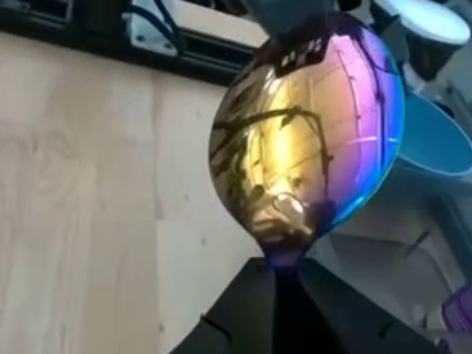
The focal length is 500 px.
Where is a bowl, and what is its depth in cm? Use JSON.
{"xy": [279, 254], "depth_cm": 9.9}
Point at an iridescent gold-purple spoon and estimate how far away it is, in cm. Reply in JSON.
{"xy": [309, 128], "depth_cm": 10.3}
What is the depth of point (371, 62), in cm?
10.8
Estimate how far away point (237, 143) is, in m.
0.107
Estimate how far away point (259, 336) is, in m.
0.069
